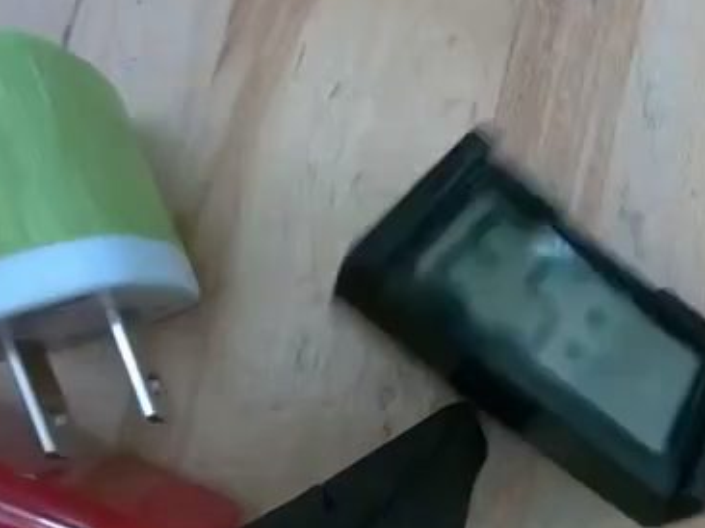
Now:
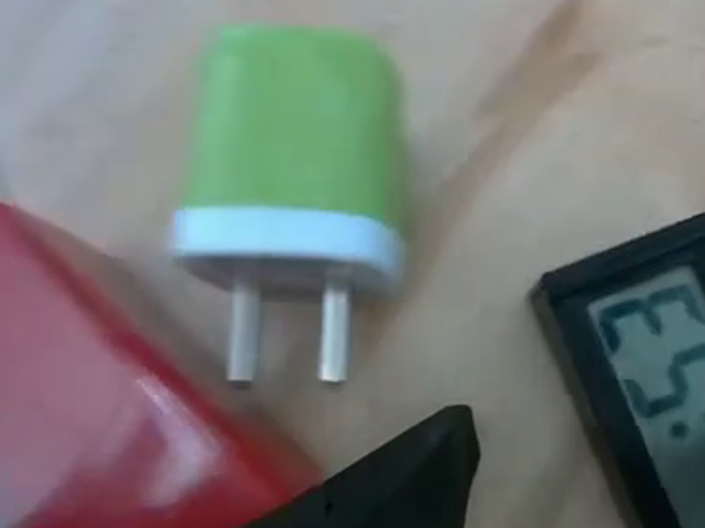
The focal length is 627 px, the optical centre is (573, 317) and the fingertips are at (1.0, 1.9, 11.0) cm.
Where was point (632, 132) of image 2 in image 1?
[402, 16]
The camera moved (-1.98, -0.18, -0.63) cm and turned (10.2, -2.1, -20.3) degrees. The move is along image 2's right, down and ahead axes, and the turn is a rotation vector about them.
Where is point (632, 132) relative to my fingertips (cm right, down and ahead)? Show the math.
Same point in image 1: (402, 16)
Lens distortion: small
With the camera's turn undone = (402, 16) rotated by (-10.2, 2.1, 20.3) degrees = (524, 111)
Parallax in x = 524 - 632 = -108 px
Pixels from centre = 524 - 573 = -49 px
Depth = (focal length × move right - pixels from centre × move ahead) / parallax = (627 × (-1.98) - (-49) × (-0.63)) / (-108) = (-1241.46 - 30.87) / (-108) = -1272.33 / (-108) = 11.8 cm
Right of the camera = (x - centre x) × depth / focal length = (632 - 573) × 11.8 / 627 = 1.1 cm
Down from the camera = (y - centre y) × depth / focal length = (132 - 317) × 11.8 / 627 = -3.5 cm
Offset = (right, down, depth) - fingertips = (1.1, -3.5, 11.8) - (1.0, 1.9, 11.0) = (0.1, -5.4, 0.8) cm
Would closing now pinch that exact spot? no
